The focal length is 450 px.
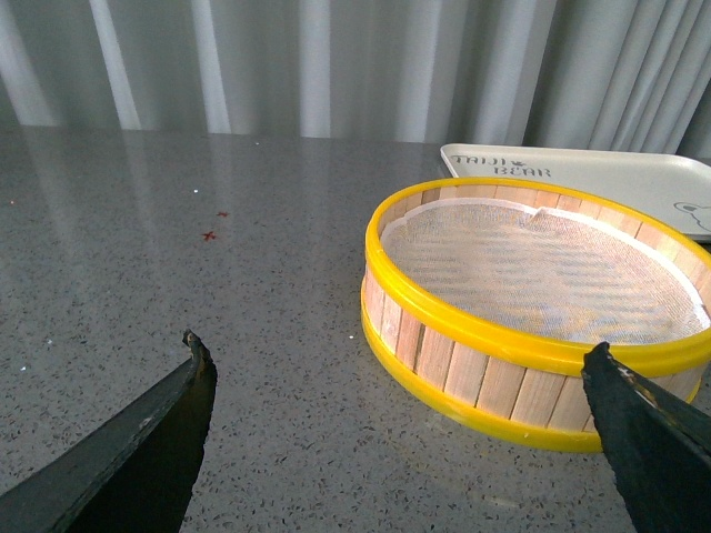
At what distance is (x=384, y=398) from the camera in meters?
0.26

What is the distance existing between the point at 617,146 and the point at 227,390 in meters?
0.72

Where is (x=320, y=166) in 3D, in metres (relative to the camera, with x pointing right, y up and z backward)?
(-0.046, 0.143, -0.594)

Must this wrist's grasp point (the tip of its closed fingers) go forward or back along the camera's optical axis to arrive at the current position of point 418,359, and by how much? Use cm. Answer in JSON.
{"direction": "forward", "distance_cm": 14.3}

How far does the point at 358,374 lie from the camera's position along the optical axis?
0.27 meters

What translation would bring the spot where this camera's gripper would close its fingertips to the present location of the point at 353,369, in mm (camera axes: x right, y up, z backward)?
(-9, -38, -173)

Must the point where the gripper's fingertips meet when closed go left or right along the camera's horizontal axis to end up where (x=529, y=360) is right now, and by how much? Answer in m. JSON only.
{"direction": "right", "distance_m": 0.071}

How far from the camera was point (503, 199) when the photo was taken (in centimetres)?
38.3

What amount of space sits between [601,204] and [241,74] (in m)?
0.54

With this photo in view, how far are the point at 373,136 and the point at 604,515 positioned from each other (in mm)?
627

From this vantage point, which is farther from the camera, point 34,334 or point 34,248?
point 34,248

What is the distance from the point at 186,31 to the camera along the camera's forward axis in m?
0.63

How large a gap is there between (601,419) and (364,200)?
0.42 metres

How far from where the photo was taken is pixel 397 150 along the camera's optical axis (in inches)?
26.39

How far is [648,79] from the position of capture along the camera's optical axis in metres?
0.64

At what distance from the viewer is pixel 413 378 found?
0.25 meters

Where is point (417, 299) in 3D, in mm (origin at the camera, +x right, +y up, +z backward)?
(32, -13, -229)

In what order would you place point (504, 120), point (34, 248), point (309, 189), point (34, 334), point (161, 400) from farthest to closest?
point (504, 120) → point (309, 189) → point (34, 248) → point (34, 334) → point (161, 400)

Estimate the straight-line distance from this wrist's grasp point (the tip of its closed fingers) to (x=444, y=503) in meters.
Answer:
0.14

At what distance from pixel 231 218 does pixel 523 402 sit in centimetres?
32.9

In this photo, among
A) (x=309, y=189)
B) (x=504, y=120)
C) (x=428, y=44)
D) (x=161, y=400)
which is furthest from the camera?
(x=504, y=120)

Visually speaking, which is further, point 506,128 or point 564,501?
point 506,128

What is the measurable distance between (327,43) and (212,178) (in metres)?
0.26

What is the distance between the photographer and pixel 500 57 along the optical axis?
25.21 inches

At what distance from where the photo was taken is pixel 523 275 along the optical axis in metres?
0.32

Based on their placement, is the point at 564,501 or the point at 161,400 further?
the point at 564,501

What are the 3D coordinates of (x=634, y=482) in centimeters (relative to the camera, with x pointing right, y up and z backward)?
(5.4, -4.0, -8.4)
